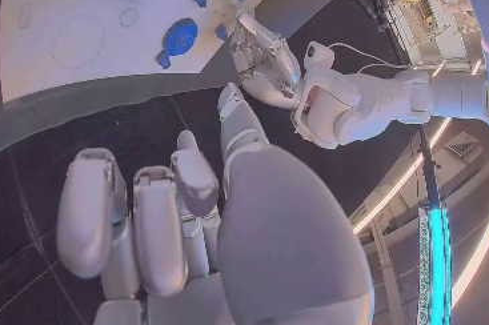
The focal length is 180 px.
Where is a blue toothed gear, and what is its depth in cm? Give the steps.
Position in the image: (180, 37)
Edge pixels: (165, 52), (195, 23)
Size in pixels = √((195 - 165)² + (52 - 23)²) = 42 px
True size ≈ 5.9 cm
Depth = focal length × true size / size in pixels = 180 × 5.9 / 42 = 25.3 cm
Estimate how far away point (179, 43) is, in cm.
24.6
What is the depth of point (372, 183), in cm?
114.3
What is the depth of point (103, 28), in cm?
14.5
